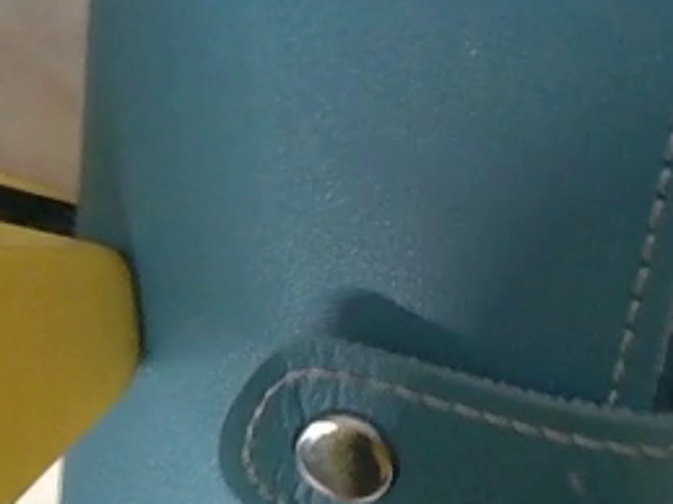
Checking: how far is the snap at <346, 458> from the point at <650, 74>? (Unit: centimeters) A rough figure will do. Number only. 5
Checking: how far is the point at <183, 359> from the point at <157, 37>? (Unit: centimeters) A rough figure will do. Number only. 4
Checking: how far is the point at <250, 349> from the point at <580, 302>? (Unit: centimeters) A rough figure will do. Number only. 4
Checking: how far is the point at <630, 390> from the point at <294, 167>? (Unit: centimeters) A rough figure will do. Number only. 4
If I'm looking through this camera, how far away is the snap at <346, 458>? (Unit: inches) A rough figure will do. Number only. 4
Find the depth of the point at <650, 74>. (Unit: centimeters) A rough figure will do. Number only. 9
